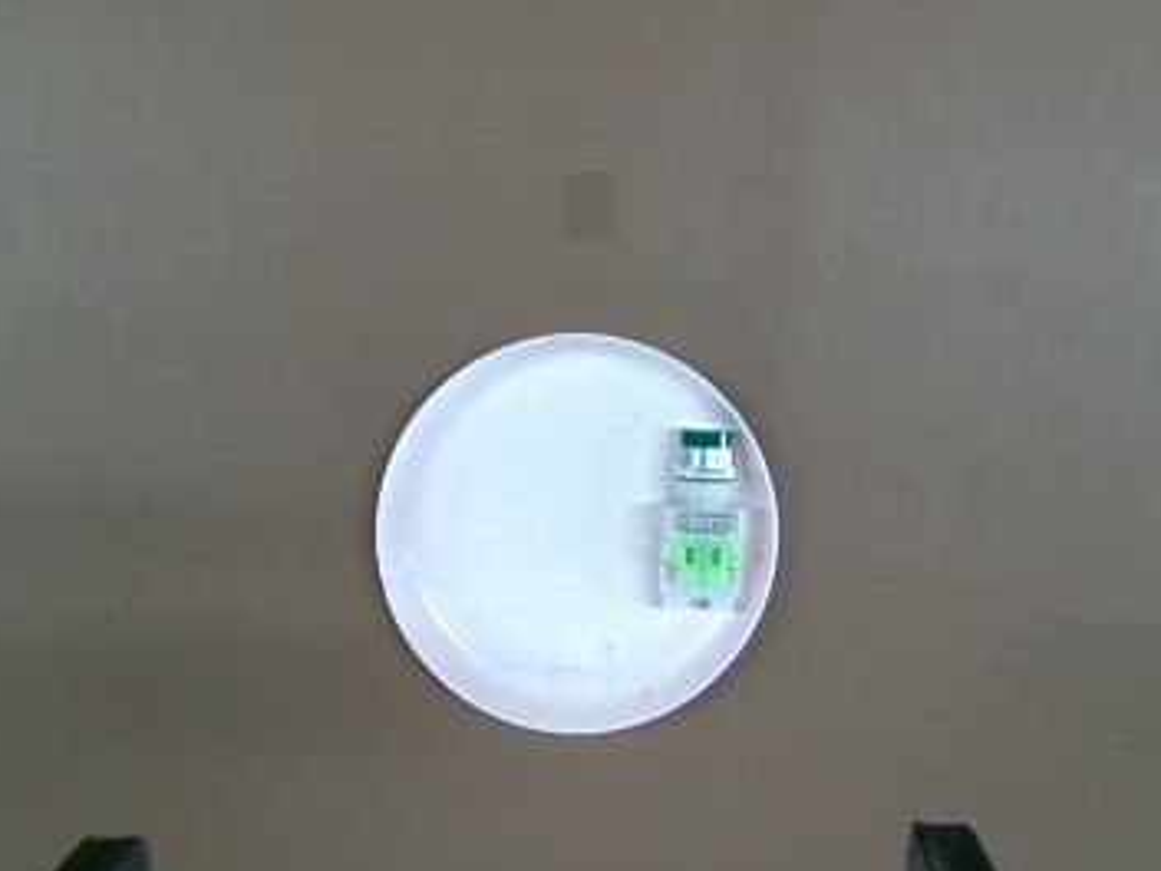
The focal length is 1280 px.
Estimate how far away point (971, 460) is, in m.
0.604
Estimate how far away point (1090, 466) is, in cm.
60.4
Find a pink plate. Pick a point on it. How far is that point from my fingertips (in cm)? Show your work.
Where the fingertips would meet: at (536, 857), depth ≈ 16.4 cm
Pink plate: at (509, 595), depth ≈ 60.3 cm
Forward = object depth - fingertip depth = 60.3 - 16.4 = 43.9 cm
Right of the fingertips ≈ -4.0 cm
Down from the fingertips ≈ 4.2 cm
Distance = √(forward² + right² + down²) = √(43.9² + (-4.0)² + 4.2²) = 44.3 cm
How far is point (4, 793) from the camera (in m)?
0.605
